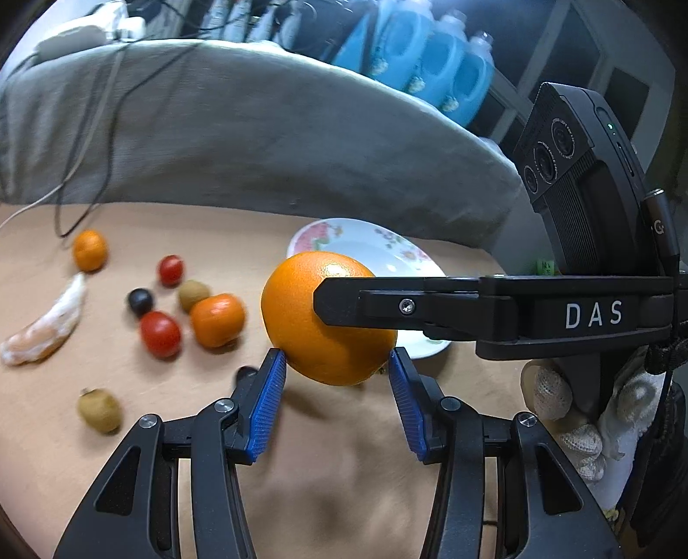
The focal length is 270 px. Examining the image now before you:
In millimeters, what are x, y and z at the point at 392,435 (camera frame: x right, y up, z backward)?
(36, -114, -170)

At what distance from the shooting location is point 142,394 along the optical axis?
12.3 cm

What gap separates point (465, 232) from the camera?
42.9 cm

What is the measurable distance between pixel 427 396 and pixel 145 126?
315mm

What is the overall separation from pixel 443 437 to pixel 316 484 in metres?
0.112

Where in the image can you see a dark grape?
(139, 300)

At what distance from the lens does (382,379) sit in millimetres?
205

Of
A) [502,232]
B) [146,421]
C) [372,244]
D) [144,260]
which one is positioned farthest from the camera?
[502,232]

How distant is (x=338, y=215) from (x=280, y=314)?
25.6 centimetres

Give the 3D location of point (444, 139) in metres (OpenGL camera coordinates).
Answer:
(0.129, 0.179, -0.293)

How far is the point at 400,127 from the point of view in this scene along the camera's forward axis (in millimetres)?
269

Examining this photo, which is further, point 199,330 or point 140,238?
point 140,238

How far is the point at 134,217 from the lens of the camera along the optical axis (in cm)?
21.8

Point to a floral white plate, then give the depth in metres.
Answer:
(386, 247), 0.311 metres

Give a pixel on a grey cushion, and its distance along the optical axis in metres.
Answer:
(256, 125), 0.227 metres

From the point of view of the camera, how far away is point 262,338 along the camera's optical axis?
0.193m

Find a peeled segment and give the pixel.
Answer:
[48,331]

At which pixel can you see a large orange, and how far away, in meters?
(315,322), 0.107 meters

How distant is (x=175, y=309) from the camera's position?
0.177 m

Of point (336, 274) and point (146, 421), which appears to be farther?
point (336, 274)

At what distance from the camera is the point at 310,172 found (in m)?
0.287

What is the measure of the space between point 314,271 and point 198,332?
3.91 inches
